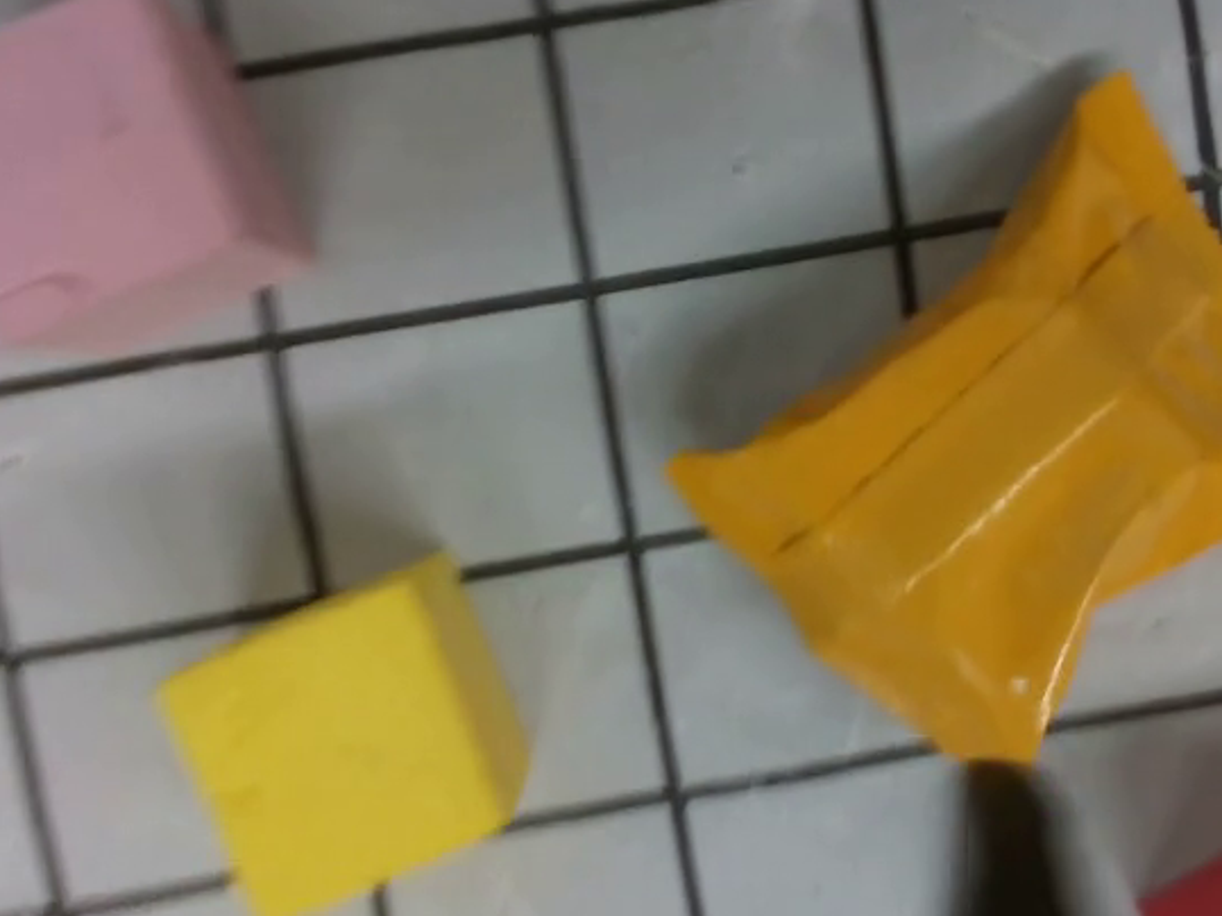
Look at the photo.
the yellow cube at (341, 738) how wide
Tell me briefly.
Probably around 5 cm.
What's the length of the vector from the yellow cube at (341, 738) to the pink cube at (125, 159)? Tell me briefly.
Just about 8 cm.
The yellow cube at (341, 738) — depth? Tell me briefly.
That's 18 cm.
